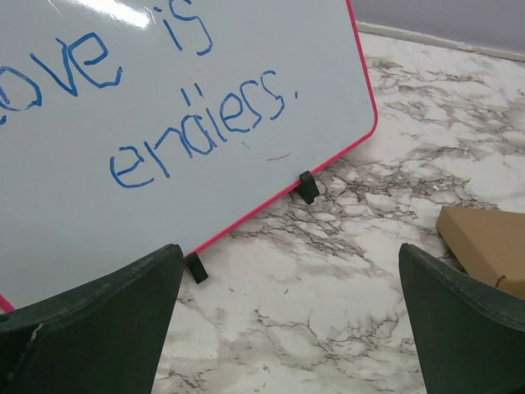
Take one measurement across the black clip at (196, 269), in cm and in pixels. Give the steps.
Actual span: about 2.9 cm
Opposite edges: (188, 255), (203, 280)
Apparent span = sqrt((203 - 188)^2 + (280 - 255)^2) = 29 px
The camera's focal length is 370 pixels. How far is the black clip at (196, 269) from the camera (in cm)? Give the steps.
Depth = focal length * actual span / apparent span = 370 * 2.9 / 29 = 37.0 cm
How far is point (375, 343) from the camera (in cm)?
36.3
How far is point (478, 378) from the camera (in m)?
0.082
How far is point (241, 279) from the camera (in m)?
0.374
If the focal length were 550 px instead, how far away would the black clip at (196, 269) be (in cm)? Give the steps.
Depth = focal length * actual span / apparent span = 550 * 2.9 / 29 = 55.0 cm
